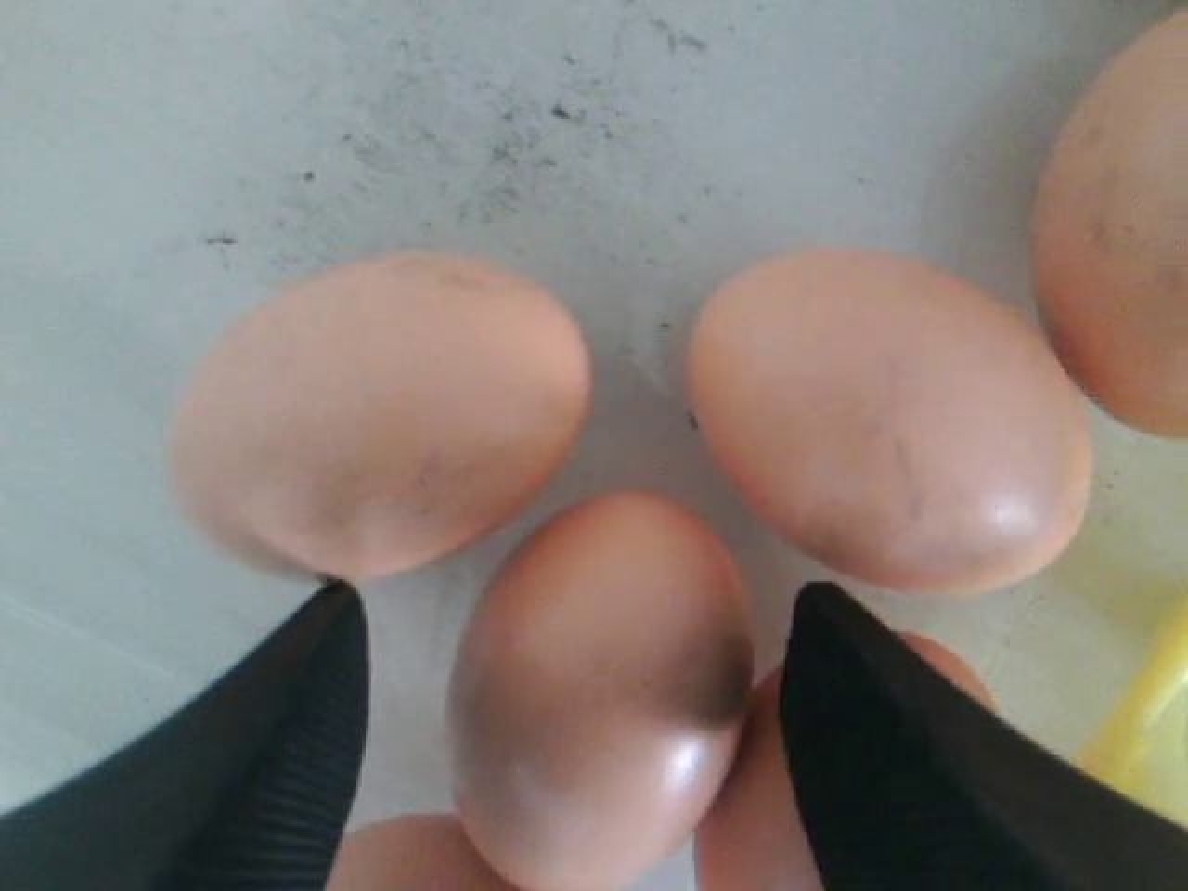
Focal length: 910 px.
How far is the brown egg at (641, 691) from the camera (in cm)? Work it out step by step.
Real span ≈ 4.1 cm
Edge pixels: (450, 691), (747, 691)
Span in the image = 747 - 450 = 297 px
Distance = focal length · real span / span in the image = 910 · 4.1 / 297 = 12.6 cm
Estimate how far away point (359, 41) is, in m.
0.145
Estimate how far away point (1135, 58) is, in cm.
11.8
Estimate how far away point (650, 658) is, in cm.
11.8
